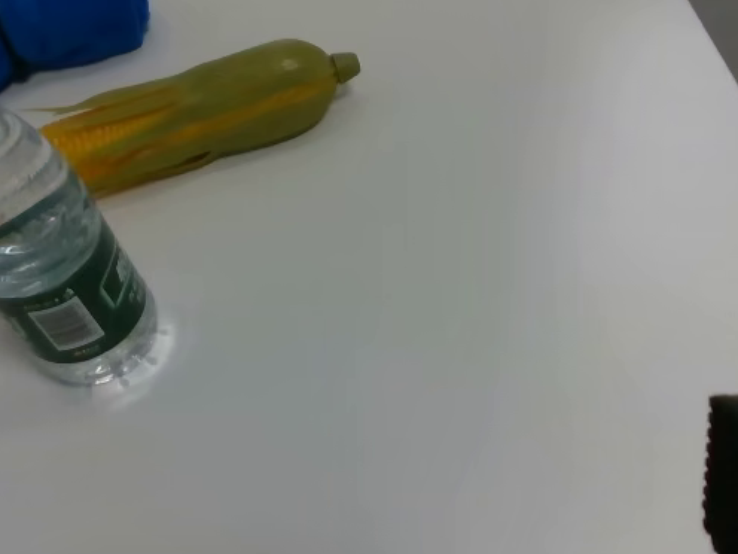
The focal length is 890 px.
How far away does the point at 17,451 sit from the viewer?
43.8 cm

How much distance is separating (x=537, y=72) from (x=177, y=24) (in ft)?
0.855

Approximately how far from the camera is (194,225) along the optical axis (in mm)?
520

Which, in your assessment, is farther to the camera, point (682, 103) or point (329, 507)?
point (682, 103)

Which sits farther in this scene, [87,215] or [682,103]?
[682,103]

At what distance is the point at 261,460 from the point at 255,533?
3.5cm

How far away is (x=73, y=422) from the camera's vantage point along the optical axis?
1.457 ft

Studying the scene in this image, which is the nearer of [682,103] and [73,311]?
[73,311]

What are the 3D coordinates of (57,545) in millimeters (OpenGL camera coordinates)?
(-138, -120, -403)

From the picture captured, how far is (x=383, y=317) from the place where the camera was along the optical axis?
45.9 centimetres

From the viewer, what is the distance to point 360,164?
534mm

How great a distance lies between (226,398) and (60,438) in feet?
0.269

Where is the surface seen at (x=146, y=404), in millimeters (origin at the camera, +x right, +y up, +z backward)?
(-110, -63, -445)

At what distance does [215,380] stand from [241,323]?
0.036m

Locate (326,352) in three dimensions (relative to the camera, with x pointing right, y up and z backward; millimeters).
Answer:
(-21, -38, -450)

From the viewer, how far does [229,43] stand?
626mm

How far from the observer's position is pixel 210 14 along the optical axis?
65.2 centimetres

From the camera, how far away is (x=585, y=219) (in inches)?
19.00

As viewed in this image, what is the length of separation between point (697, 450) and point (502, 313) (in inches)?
4.46

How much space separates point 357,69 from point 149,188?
144mm

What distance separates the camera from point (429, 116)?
0.553m
